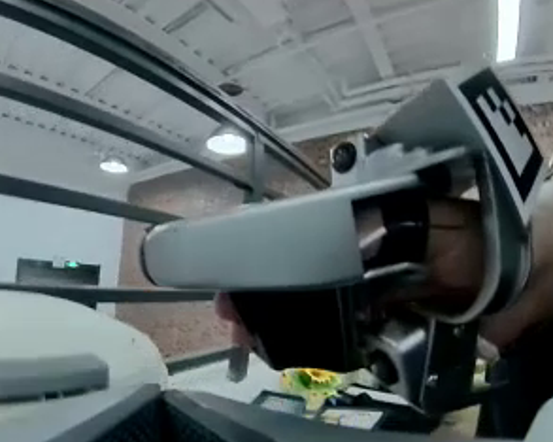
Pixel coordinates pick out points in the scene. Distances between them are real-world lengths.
Pixel (372, 223) and pixel (176, 284) are 0.07 metres apart.
Between pixel (159, 255) and pixel (163, 8), the nearer to the camera turns out to be pixel (159, 255).
The z-distance from the camera to pixel (372, 223) is 0.11 metres.
Of pixel (176, 284) and pixel (148, 25), the more distant from the viewpoint is pixel (148, 25).
As for pixel (325, 129) and pixel (176, 42), the farther away is pixel (325, 129).
